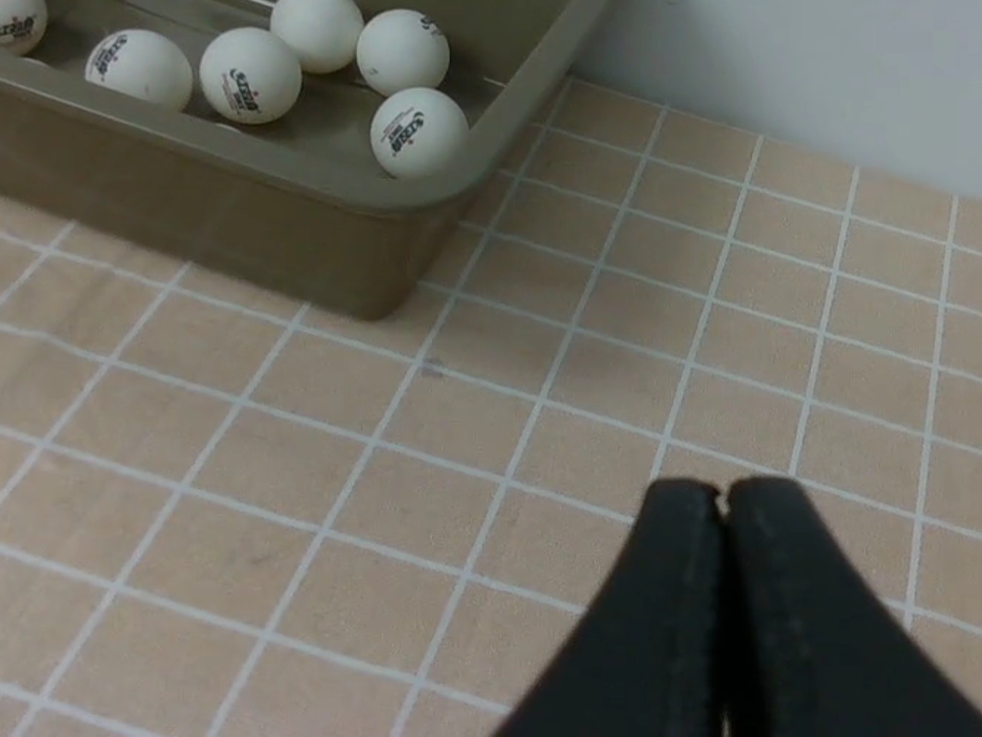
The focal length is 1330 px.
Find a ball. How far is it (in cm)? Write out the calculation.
Pixel: (246, 68)
Edges: (199, 75), (301, 75)
Apparent size = 301 − 199 = 102 px
True size ≈ 4.0 cm
Distance = focal length × true size ÷ apparent size = 1330 × 4.0 ÷ 102 = 52.2 cm
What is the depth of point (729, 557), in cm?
10.0
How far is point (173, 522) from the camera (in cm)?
42.3
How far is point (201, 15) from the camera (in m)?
0.620
